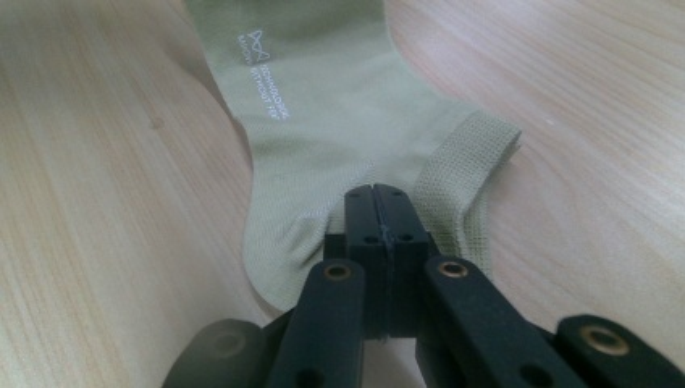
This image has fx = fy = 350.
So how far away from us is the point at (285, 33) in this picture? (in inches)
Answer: 6.2 inches.
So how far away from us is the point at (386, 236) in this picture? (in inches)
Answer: 3.0 inches.
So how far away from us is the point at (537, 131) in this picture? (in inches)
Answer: 5.5 inches.
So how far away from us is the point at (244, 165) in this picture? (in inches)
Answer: 4.9 inches.
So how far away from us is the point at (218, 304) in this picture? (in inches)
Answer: 4.2 inches.
